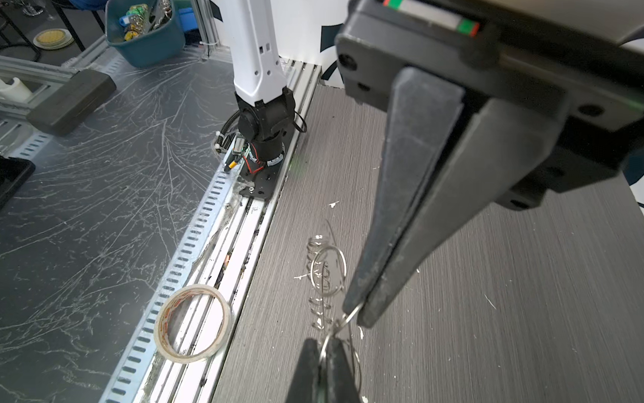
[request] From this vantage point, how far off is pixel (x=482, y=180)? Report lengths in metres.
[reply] It's roughly 0.073 metres from the lens.
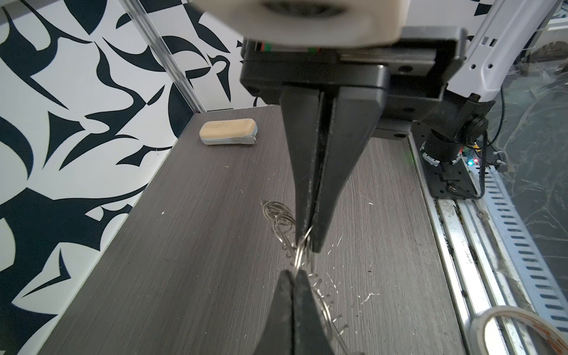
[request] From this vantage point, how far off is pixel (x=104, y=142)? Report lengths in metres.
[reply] It's roughly 0.511 metres from the lens.
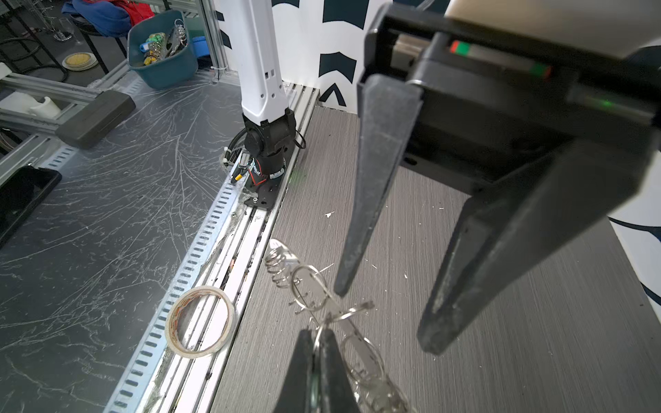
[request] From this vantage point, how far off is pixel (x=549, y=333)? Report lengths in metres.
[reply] It's roughly 0.384 metres from the lens.
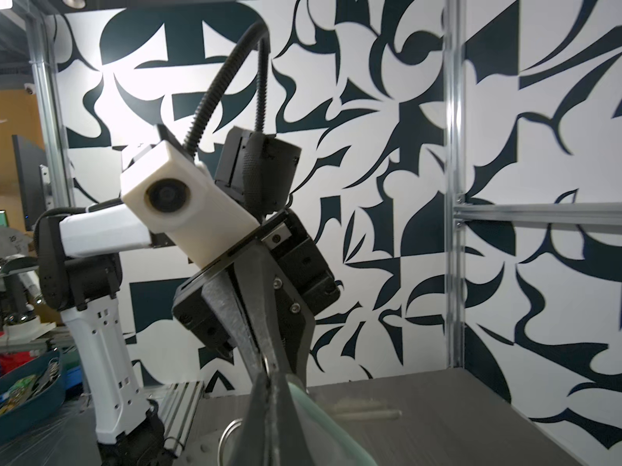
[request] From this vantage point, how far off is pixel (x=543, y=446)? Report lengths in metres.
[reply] It's roughly 0.555 metres from the lens.
